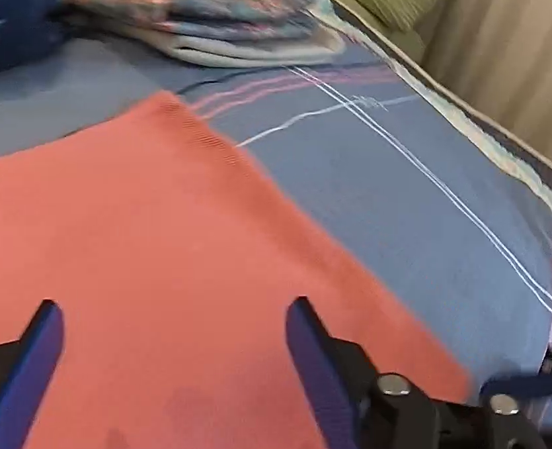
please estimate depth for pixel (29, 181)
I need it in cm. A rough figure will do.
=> Roughly 21 cm
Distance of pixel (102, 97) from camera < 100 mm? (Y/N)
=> N
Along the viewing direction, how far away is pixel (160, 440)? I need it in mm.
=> Roughly 153 mm
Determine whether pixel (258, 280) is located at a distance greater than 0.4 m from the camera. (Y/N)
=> N
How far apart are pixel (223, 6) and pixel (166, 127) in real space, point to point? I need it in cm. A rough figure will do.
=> Roughly 13 cm
